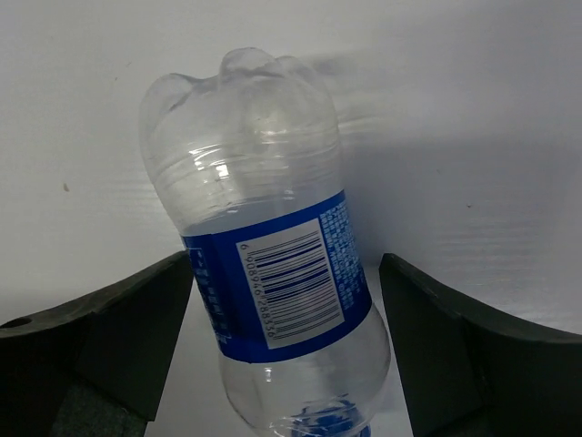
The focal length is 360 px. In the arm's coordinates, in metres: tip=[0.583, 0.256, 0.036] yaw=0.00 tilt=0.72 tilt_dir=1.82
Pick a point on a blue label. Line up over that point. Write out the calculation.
Blue label: pixel (274, 274)
Where the gripper would land: (285, 261)
Gap right in the picture: about 0.008 m (measured parallel to the ground, though from here the point appears left of the landing spot)
Gap up in the picture: about 0.009 m (measured parallel to the ground, though from here the point appears below the landing spot)
Picture right, in the arm's axes = (cos(yaw), sin(yaw)) = (cos(0.00), sin(0.00)) = (1.000, 0.000)
Picture up, in the arm's axes = (-sin(yaw), cos(yaw)) = (0.000, 1.000)
Move = gap right * picture right + gap up * picture up = 0.008 * (1.000, 0.000) + 0.009 * (0.000, 1.000) = (0.008, 0.009) m
New position = tip + move = (0.583, 0.256) + (0.008, 0.009) = (0.591, 0.265) m
Distance to move = sqrt(0.008^2 + 0.009^2) = 0.012 m
Lined up before the move (within 0.02 m)? 0.012 < 0.02, so yes
